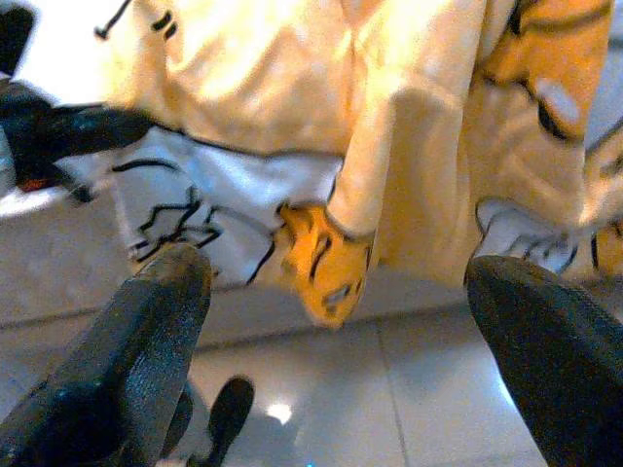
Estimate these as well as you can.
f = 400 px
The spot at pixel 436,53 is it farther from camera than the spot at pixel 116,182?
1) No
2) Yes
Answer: 1
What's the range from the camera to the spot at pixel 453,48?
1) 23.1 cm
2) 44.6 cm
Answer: 1
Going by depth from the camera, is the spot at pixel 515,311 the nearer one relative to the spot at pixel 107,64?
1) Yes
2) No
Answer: 1
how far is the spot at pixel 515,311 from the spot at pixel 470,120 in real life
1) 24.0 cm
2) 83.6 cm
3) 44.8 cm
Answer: 1
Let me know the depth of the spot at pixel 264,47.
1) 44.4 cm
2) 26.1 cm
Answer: 2
